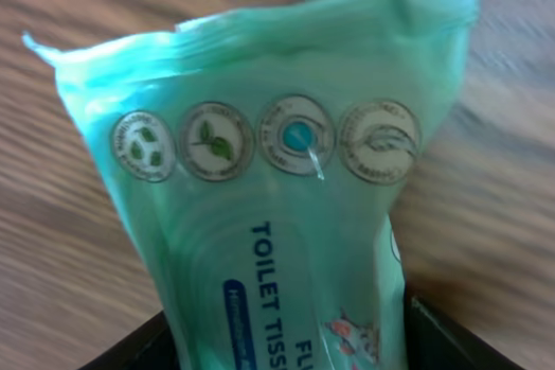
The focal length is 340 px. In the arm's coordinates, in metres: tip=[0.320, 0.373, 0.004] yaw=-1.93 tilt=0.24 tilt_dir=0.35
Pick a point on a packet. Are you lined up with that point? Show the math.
Packet: pixel (258, 116)
Spot straight below the gripper: (301, 315)
Error right in the picture ≈ -0.007 m
Error up in the picture ≈ 0.054 m
Picture right, in the arm's axes = (cos(yaw), sin(yaw)) = (cos(-1.93), sin(-1.93)) = (-0.352, -0.936)
Picture up, in the arm's axes = (-sin(yaw), cos(yaw)) = (0.936, -0.352)
Move = error right * picture right + error up * picture up = -0.007 * (-0.352, -0.936) + 0.054 * (0.936, -0.352) = (0.053, -0.012) m
Goal = tip + move = (0.320, 0.373) + (0.053, -0.012) = (0.373, 0.361) m
Length of the move = sqrt(0.053^2 + (-0.012)^2) = 0.054 m
Lined up (within 0.02 m)? 0.054 >= 0.02, so no
